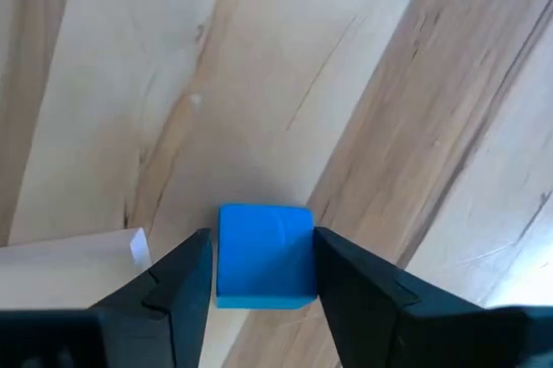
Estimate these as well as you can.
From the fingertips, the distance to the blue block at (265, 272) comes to 1.3 centimetres.
